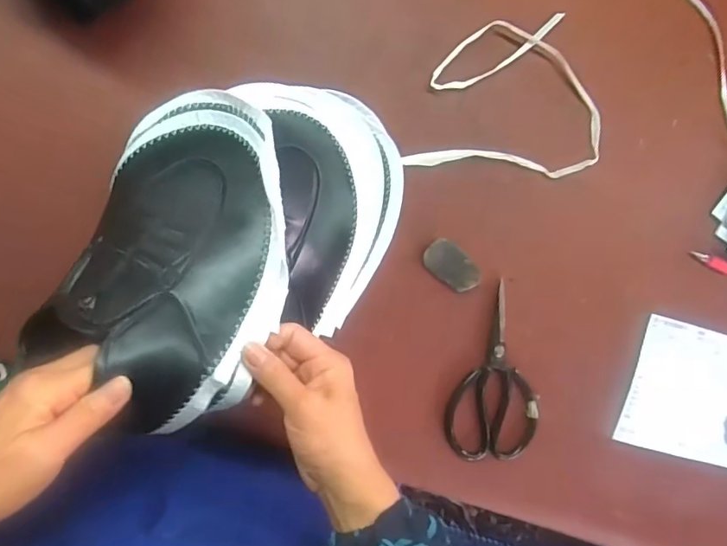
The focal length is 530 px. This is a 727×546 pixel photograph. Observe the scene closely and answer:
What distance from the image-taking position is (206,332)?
37.7 cm

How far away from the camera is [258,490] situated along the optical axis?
0.428 m

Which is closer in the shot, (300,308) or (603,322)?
(300,308)

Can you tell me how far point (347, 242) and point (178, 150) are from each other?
0.169 m

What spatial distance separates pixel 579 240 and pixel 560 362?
135 millimetres

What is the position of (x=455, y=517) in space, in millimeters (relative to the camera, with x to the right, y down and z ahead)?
(206, 549, 1215)

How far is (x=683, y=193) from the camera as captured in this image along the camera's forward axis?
1.951 ft

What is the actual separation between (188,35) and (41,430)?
1.231 ft

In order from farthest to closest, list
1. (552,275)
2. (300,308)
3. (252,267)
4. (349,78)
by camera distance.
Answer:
1. (552,275)
2. (349,78)
3. (300,308)
4. (252,267)

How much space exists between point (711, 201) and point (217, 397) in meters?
0.579

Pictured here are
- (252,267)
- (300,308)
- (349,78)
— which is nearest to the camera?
(252,267)

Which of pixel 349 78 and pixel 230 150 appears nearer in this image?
pixel 230 150

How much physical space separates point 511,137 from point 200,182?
0.330 meters

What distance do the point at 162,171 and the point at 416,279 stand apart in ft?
0.875

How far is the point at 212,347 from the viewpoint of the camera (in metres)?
0.375

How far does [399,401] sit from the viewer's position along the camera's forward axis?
0.565 metres

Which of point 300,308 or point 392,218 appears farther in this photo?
point 392,218

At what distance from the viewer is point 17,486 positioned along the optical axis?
308mm

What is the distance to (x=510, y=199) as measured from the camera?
568 millimetres

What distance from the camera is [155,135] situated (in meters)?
0.454

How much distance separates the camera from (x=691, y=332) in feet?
2.067

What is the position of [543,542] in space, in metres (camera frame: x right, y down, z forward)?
(0.426, 0.637, 1.284)

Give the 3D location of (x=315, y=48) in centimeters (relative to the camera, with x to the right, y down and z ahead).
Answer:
(-4.7, -21.8, 51.4)
